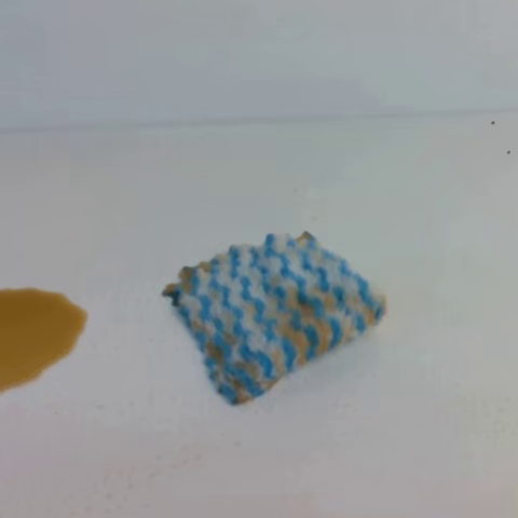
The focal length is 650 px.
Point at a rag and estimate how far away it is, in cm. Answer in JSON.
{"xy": [275, 313], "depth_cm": 34.9}
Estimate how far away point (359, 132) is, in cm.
53.9
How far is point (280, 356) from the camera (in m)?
0.328
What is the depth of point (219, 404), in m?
0.315
